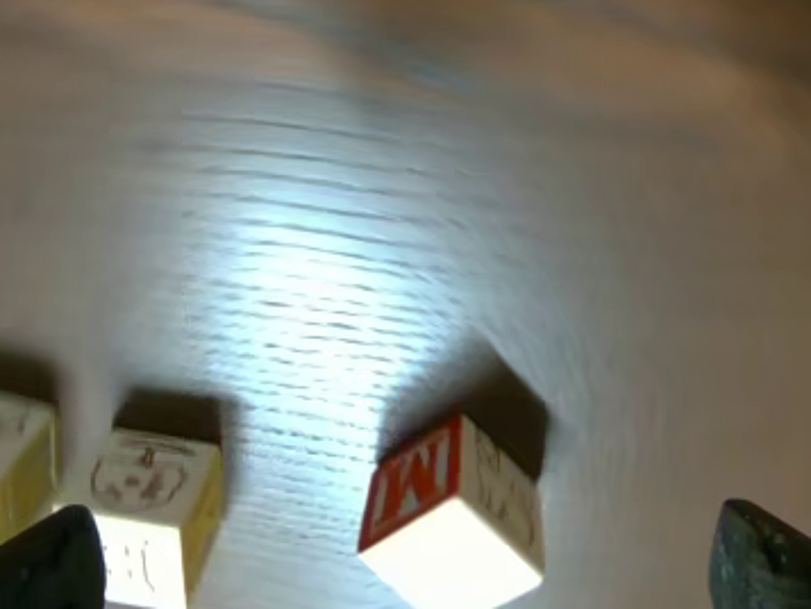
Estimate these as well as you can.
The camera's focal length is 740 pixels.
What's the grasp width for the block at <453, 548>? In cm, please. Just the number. 4.4
